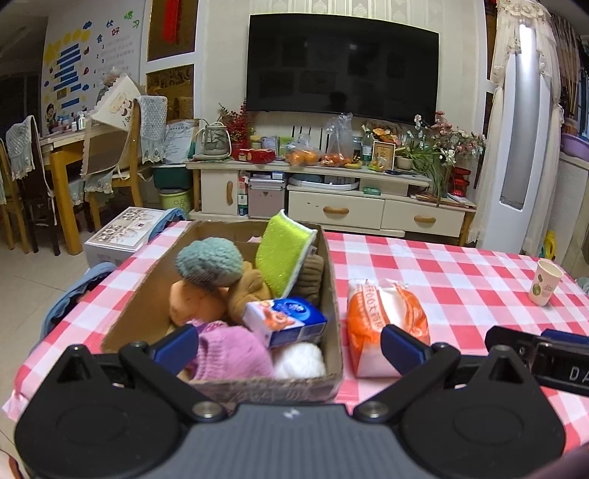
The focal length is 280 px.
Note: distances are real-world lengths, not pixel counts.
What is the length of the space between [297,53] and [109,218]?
1.589 metres

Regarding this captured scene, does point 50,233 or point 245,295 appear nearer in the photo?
point 245,295

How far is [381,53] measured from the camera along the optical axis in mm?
1283

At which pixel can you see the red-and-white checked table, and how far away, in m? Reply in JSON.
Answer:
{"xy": [462, 272], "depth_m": 0.496}

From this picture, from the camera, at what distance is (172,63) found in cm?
146.1

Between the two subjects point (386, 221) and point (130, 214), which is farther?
point (386, 221)

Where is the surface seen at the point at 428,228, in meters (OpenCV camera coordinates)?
(0.732, -0.069, 1.423)

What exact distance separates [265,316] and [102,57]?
2438mm

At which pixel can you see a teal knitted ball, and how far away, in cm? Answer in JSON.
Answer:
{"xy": [208, 262], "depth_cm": 27.3}

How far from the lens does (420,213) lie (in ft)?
4.579

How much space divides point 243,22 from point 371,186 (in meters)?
1.266

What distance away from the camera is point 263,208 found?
1.475 metres

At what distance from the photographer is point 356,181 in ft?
4.806

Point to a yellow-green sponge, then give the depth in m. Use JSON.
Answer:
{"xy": [281, 251], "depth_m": 0.315}

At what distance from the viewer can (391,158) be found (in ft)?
4.641

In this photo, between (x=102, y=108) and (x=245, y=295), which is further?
(x=102, y=108)

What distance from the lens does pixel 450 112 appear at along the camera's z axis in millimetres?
1397

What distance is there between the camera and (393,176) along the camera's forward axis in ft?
4.445

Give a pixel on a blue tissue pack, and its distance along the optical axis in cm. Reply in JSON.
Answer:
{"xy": [289, 317], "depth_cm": 24.7}

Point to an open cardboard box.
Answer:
[332,298]

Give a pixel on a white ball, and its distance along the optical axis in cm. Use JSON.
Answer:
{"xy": [300, 361], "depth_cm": 23.2}

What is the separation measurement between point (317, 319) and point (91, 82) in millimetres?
2491

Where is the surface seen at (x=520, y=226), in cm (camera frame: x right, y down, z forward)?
(124.3, -9.9, 118.7)
